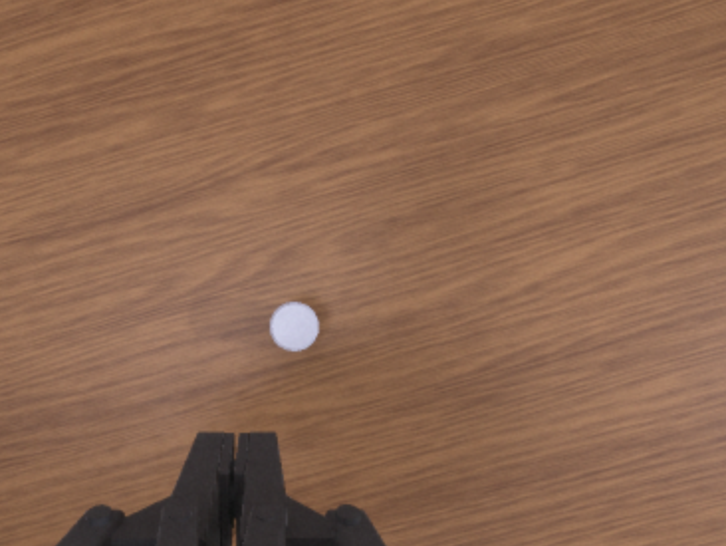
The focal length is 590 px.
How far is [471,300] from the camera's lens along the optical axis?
0.908 feet

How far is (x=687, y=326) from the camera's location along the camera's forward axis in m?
0.28

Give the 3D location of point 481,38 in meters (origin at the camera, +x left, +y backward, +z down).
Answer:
(-0.051, -0.289, -0.107)

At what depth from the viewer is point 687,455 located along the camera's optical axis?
0.28m

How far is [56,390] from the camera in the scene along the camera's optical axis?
10.14 inches

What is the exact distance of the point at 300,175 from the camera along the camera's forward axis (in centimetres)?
27.7

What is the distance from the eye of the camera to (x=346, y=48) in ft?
0.93

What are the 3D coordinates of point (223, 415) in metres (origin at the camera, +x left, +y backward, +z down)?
(0.066, -0.263, 0.066)

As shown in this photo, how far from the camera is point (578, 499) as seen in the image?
0.892 ft

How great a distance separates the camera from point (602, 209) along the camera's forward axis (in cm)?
28.5

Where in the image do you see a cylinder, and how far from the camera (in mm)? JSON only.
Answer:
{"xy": [294, 326], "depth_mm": 242}
